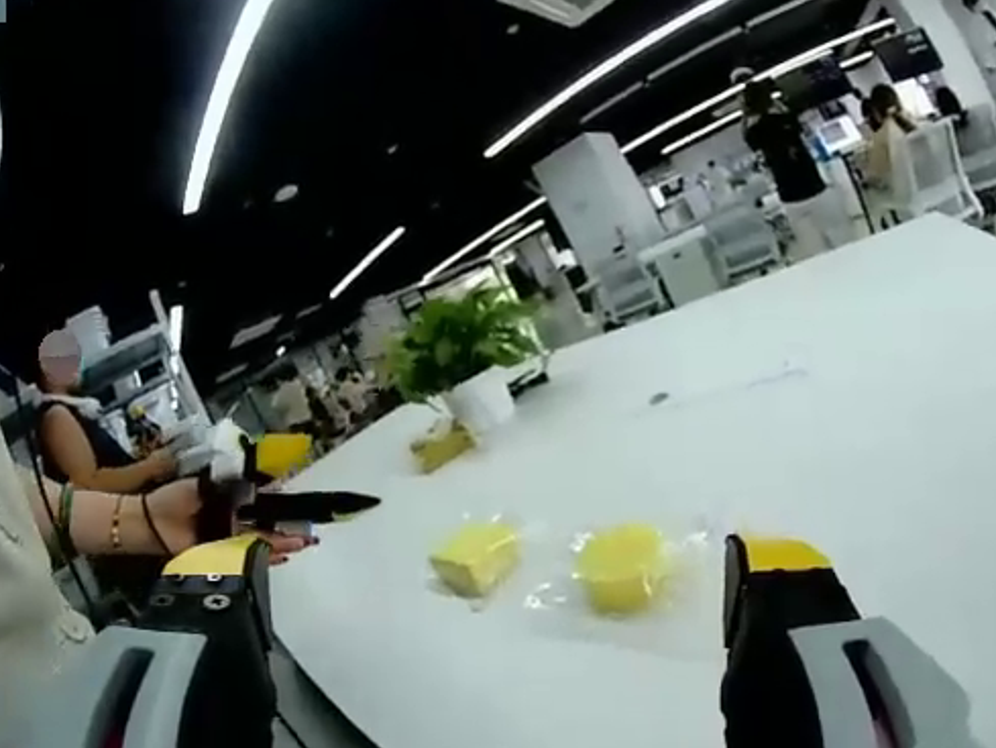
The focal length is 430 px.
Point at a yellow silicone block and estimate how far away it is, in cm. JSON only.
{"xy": [481, 553], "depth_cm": 41.4}
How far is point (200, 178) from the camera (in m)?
2.12
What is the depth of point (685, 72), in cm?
442.5
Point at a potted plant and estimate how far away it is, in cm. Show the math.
Position in the image: (455, 351)
Opposite edges: (442, 399), (496, 289)
Apparent span = √((496 − 442)² + (399 − 289)²) = 123 px
Physical span ≈ 27.9 cm
Depth = focal length × physical span ÷ apparent span = 430 × 27.9 ÷ 123 = 97.5 cm
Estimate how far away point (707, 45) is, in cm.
379.3
